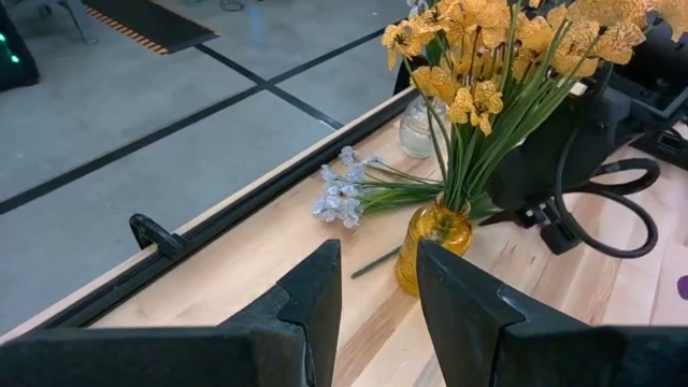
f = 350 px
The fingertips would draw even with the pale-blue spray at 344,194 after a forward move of 28.8 cm.
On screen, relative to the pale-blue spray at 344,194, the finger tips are lower.
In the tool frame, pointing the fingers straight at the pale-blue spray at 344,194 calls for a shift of 1.5 cm left and 8.0 cm down.
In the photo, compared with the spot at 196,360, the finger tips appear higher.
